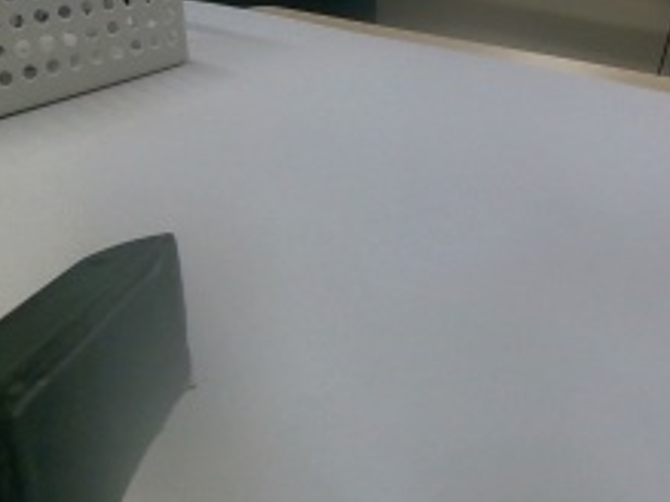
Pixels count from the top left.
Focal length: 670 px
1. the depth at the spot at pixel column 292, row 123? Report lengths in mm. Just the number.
406
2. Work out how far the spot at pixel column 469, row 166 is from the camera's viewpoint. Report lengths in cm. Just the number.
34.3
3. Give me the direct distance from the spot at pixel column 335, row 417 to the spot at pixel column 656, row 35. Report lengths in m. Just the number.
1.424
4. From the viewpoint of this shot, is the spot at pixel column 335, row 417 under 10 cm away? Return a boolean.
false
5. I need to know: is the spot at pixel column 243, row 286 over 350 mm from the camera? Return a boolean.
false
